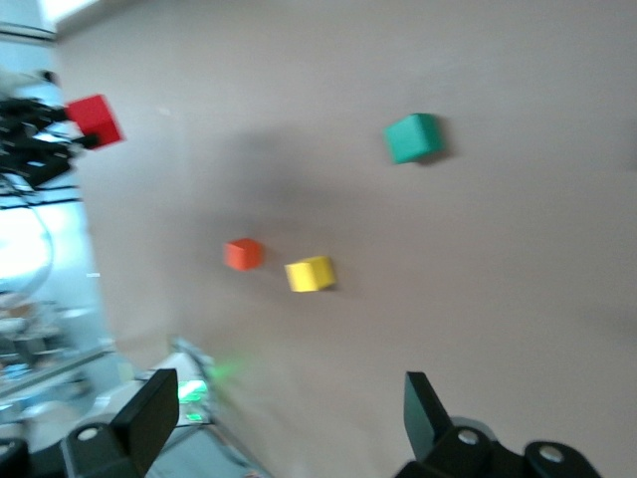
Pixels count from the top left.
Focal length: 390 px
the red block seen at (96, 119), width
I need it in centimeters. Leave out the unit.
4.9

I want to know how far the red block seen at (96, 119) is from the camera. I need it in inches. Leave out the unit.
20.9

